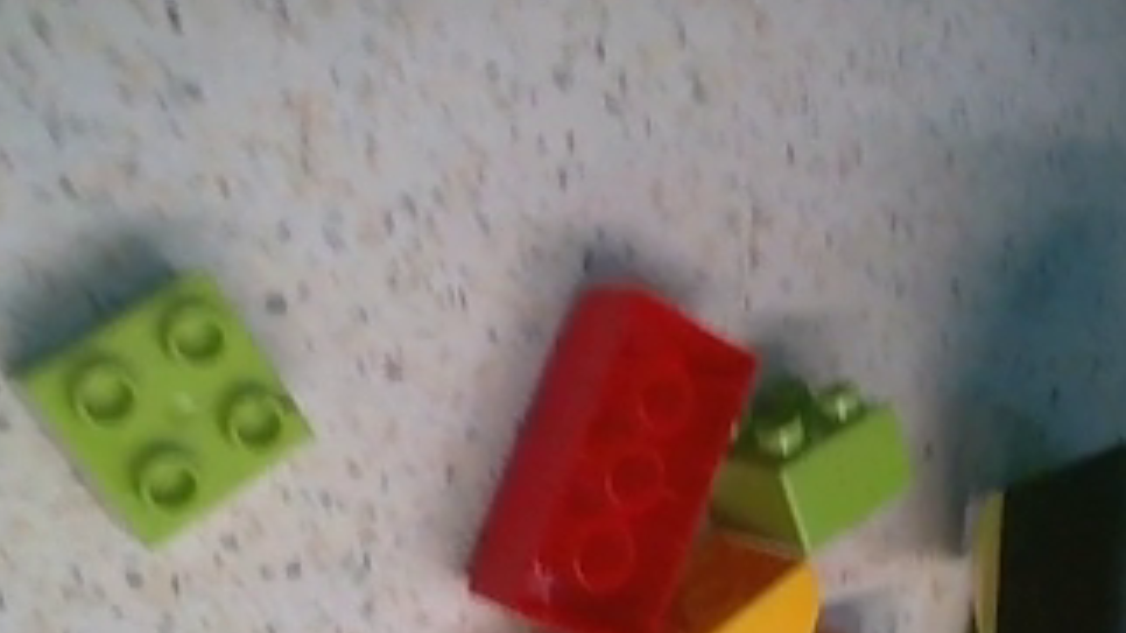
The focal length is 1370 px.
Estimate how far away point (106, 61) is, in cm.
21.2
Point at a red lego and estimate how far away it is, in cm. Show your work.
Location: (638, 400)
Endpoints: (556, 629), (672, 310)
Size in pixels = sqrt((672 - 556)^2 + (629 - 310)^2) = 339 px
Actual size ≈ 6.3 cm
Depth = focal length * actual size / size in pixels = 1370 * 6.3 / 339 = 25.5 cm
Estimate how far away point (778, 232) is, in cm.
29.5
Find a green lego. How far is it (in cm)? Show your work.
Location: (820, 456)
Endpoints: (779, 543), (856, 390)
Size in pixels = sqrt((856 - 779)^2 + (543 - 390)^2) = 171 px
Actual size ≈ 3.5 cm
Depth = focal length * actual size / size in pixels = 1370 * 3.5 / 171 = 28.0 cm
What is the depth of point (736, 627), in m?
0.262
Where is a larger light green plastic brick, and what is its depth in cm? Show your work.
Location: (166, 403)
Endpoints: (78, 467), (256, 349)
Size in pixels = sqrt((256 - 78)^2 + (467 - 349)^2) = 214 px
Actual size ≈ 3.2 cm
Depth = focal length * actual size / size in pixels = 1370 * 3.2 / 214 = 20.5 cm
